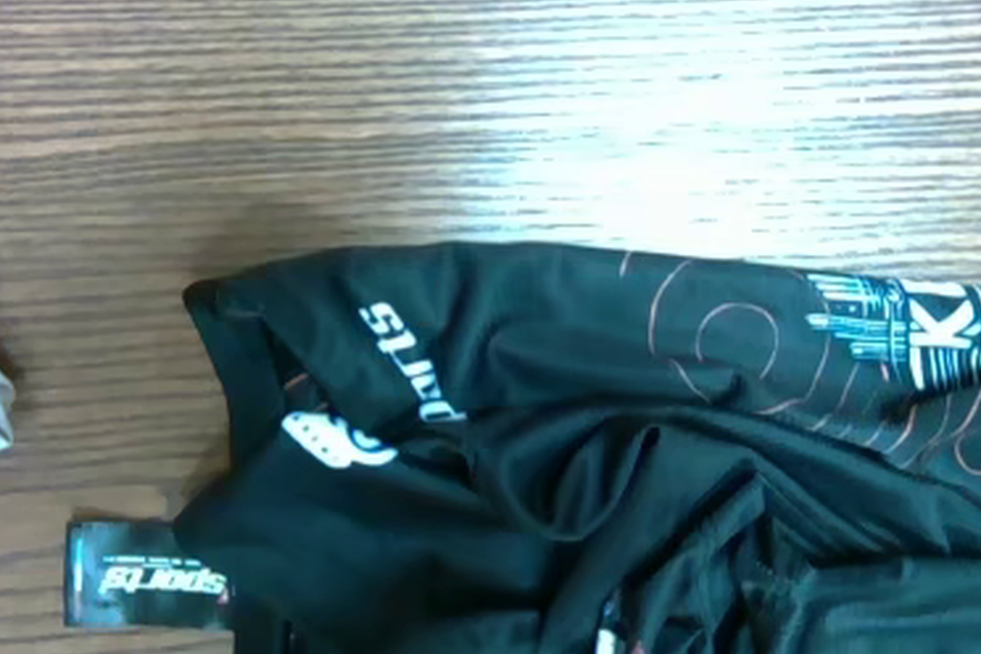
- Let's figure out how wide the small dark tag is.
- Around 2.9 cm.
- So how far away from us is the fabric at column 905, row 499 in this picture?
- Around 24.8 cm.
- Estimate the actual length of the small dark tag.
- Around 4.1 cm.
